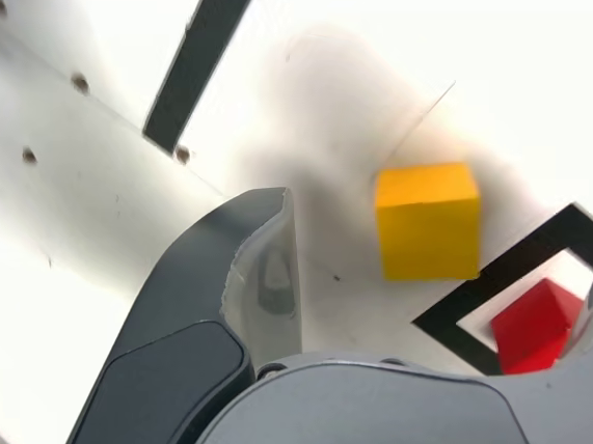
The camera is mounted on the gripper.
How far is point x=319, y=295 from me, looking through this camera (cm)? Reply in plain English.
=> The z-distance from the camera to point x=319, y=295 is 24.8 centimeters.
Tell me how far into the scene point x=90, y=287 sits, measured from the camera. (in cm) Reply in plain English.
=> Along the camera's viewing axis, point x=90, y=287 is 29.0 centimeters out.
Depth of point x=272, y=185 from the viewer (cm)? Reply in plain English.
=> In camera coordinates, point x=272, y=185 has a depth of 21.8 centimeters.
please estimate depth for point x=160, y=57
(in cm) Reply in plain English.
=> The camera is separated from point x=160, y=57 by 19.6 centimeters.
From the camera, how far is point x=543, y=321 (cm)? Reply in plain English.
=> The camera sees point x=543, y=321 at a depth of 19.4 centimeters.
